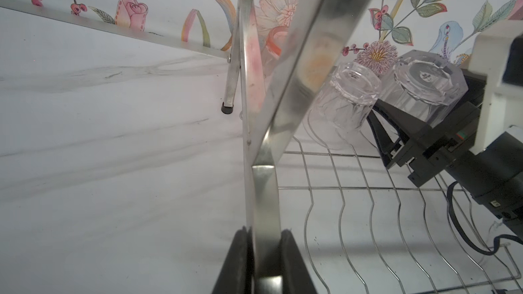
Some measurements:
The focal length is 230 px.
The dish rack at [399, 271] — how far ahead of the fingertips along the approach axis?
The dish rack at [399, 271]: 8.4 cm.
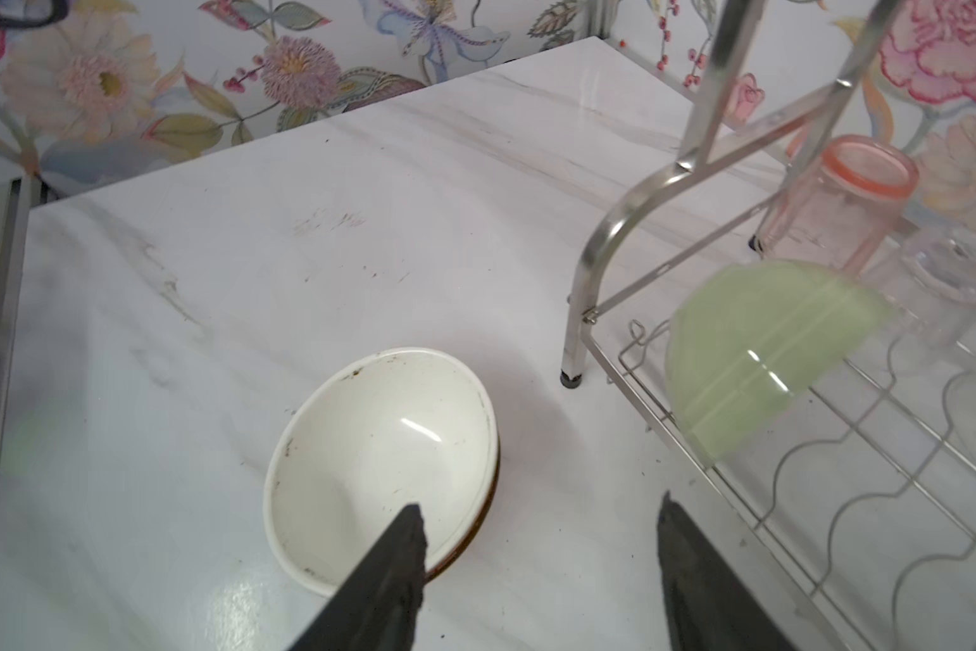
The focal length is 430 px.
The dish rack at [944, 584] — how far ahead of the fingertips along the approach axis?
The dish rack at [944, 584]: 8.4 cm.
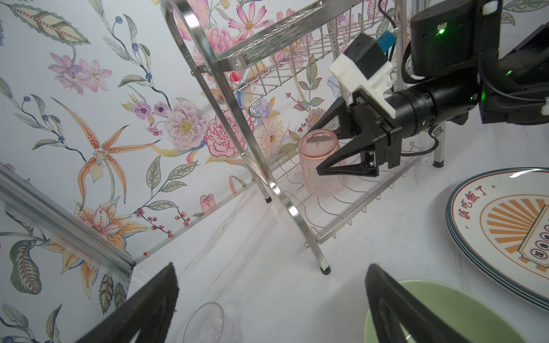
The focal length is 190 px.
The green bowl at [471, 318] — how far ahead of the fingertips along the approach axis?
The green bowl at [471, 318]: 3.3 cm.
